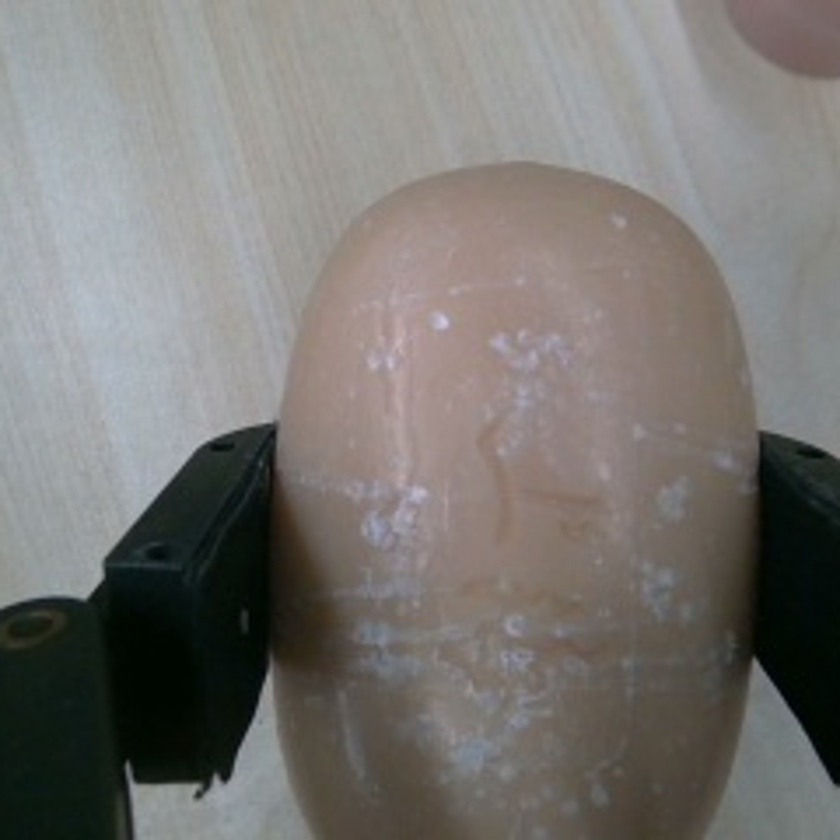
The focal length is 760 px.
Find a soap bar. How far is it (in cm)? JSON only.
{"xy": [516, 491], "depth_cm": 6.8}
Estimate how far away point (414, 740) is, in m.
0.069
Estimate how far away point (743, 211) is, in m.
0.148
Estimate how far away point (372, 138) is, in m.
0.151
